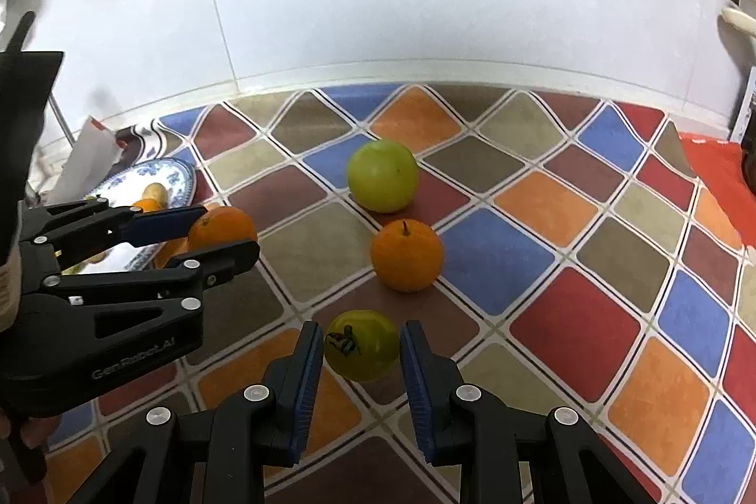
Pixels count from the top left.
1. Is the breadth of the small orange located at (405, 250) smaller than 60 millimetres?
Yes
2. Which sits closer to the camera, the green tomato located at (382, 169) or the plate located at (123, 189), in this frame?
green tomato
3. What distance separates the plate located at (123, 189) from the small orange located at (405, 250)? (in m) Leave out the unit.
0.331
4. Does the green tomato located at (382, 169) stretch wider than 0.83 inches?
Yes
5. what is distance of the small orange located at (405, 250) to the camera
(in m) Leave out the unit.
0.171
